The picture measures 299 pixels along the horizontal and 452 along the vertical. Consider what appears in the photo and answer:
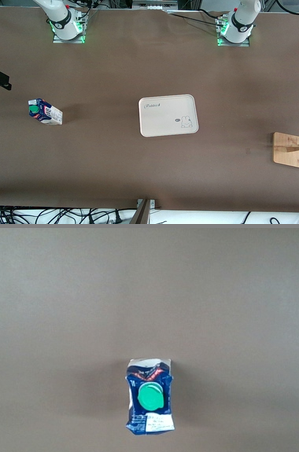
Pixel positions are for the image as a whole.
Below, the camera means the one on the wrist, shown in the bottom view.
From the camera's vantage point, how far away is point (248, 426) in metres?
0.568

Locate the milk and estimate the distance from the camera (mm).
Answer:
[150,397], 384 mm

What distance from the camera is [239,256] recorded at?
549 mm

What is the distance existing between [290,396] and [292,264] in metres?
0.239

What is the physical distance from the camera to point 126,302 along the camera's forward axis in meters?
0.558

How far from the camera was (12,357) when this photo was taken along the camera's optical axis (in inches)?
22.41

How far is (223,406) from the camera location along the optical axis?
0.567 meters

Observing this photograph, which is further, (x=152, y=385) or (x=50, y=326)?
(x=50, y=326)

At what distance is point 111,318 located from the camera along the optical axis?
0.561m

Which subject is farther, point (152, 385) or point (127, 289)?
point (127, 289)

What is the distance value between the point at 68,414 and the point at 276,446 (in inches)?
15.94

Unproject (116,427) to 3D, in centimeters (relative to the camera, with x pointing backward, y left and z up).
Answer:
(-57.4, 6.5, -17.0)

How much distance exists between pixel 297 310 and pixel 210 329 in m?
0.159

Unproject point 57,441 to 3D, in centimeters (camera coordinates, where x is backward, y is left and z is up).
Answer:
(-57.9, 18.0, -19.9)

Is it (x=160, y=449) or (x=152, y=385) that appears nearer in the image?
(x=152, y=385)

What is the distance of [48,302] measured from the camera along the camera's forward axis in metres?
0.561

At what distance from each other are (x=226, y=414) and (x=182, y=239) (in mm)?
329

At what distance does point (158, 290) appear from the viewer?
1.822ft
